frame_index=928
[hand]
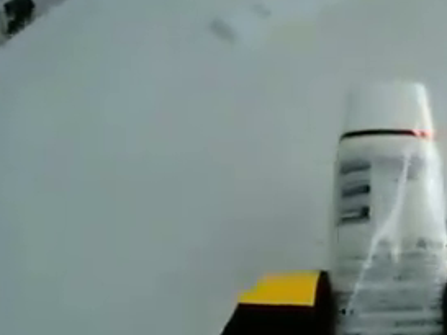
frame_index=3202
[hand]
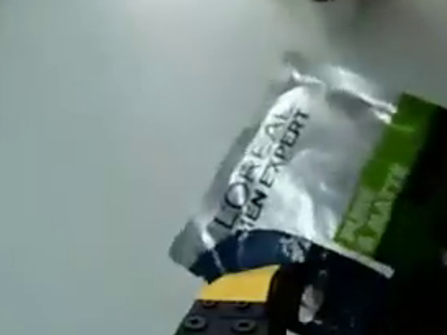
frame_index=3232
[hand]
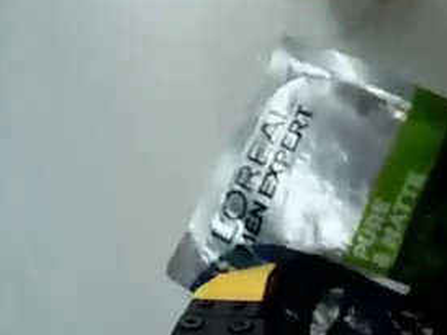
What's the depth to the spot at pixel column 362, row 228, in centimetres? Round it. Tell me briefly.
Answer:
12 centimeters from the camera.
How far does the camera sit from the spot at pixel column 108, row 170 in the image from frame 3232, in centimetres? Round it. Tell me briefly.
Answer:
18 centimeters.
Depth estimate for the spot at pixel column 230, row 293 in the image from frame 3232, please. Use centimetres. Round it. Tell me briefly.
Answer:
Looks like 10 centimeters.
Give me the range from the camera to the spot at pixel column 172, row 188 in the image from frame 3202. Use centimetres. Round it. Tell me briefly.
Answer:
18 centimeters from the camera.
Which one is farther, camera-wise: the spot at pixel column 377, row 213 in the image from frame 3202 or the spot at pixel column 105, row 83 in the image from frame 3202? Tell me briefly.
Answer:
Probably the spot at pixel column 105, row 83 in the image from frame 3202.
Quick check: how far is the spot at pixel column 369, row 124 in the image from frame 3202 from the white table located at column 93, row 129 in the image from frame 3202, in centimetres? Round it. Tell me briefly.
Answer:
Estimated: 18 centimeters.
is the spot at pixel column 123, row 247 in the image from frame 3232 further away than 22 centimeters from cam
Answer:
no
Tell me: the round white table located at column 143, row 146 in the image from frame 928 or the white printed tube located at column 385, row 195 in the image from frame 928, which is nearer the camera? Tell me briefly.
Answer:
It looks like the white printed tube is nearer.
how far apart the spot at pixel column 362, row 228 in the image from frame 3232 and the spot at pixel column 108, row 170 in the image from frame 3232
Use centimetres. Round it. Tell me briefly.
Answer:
Somewhere around 13 centimeters.
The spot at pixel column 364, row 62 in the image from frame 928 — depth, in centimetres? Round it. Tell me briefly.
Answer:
Looks like 22 centimeters.
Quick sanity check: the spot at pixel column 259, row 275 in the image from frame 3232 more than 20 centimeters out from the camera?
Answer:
no
